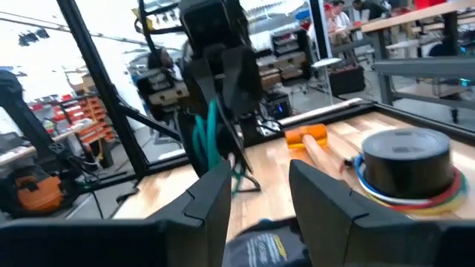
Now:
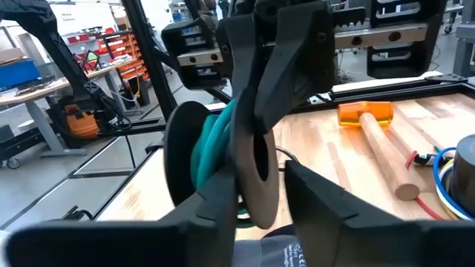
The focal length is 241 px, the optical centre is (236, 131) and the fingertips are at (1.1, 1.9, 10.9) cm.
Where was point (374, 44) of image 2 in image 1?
[280, 66]
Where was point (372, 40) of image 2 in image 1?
[279, 64]
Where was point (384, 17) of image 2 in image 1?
[282, 52]
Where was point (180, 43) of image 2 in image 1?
[150, 87]
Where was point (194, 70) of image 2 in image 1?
[161, 109]
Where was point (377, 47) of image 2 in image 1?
[282, 68]
